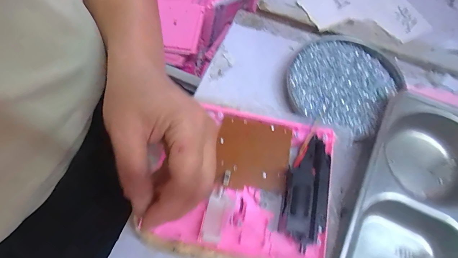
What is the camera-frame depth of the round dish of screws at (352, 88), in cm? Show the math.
Opposite edges: (291, 61), (387, 104)
True size across the line of sight ≈ 12.8 cm
Apparent size = √((387 − 291)² + (104 − 61)²) = 105 px
Focal length ≈ 280 px
Depth = focal length × true size ÷ apparent size = 280 × 12.8 ÷ 105 = 34.1 cm
